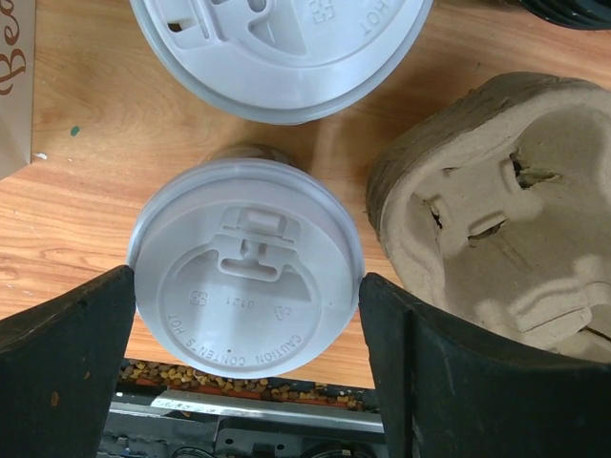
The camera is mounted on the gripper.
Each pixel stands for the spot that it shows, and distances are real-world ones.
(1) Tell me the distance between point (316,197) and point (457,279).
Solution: 11.7 centimeters
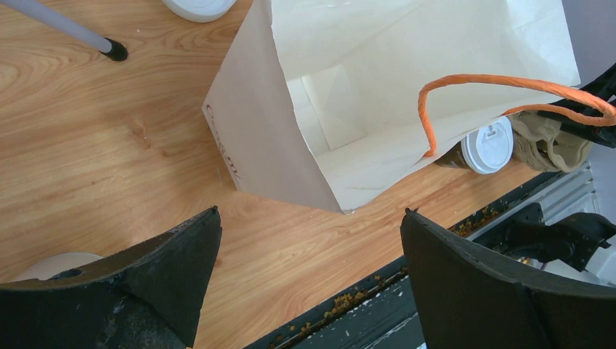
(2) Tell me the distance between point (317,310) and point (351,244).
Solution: 10.5 centimeters
